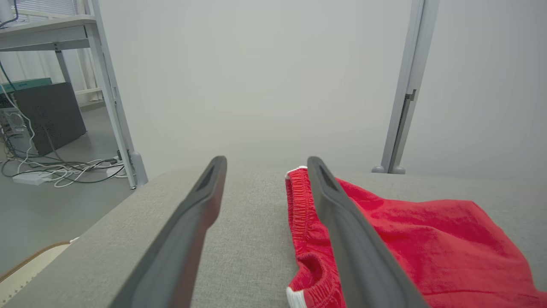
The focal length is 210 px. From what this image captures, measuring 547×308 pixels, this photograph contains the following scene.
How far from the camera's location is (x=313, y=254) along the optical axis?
0.683ft

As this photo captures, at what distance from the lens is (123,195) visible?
1.041 metres

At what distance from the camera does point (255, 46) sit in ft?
2.155

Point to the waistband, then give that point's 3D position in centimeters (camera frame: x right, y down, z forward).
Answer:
[297, 205], at (2.7, 6.8, 24.3)

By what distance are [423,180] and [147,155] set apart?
982mm

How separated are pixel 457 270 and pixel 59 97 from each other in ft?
7.344

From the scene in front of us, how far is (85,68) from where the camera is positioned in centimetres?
274.4

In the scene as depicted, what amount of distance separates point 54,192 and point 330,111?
1.467 meters

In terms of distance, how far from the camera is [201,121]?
790 millimetres

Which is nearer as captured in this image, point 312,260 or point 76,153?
point 312,260

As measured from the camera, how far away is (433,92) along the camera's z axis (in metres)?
0.630

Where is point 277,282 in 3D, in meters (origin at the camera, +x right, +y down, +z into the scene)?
(0.004, 0.147, 0.225)

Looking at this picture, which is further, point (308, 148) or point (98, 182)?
point (98, 182)

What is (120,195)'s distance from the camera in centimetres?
104.2

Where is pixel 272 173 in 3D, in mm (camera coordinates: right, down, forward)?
(-1, 58, 457)

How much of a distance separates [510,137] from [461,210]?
0.703m

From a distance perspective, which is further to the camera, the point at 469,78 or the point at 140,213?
the point at 469,78

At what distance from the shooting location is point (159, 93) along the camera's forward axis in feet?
2.540
